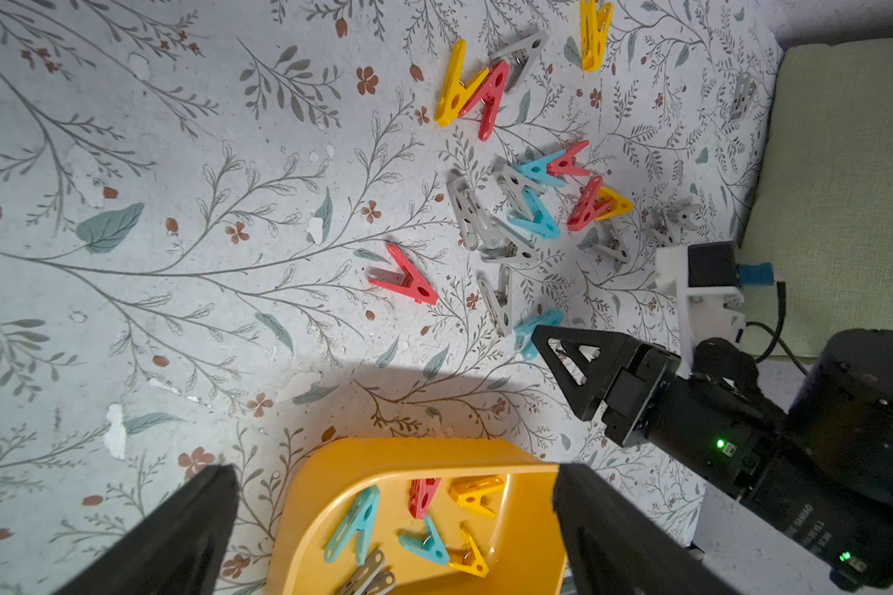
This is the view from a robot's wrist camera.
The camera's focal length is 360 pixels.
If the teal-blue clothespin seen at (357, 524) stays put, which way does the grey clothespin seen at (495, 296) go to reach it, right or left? left
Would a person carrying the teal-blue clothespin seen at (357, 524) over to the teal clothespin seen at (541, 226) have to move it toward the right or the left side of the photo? right
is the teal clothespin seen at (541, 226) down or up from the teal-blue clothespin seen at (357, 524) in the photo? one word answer up
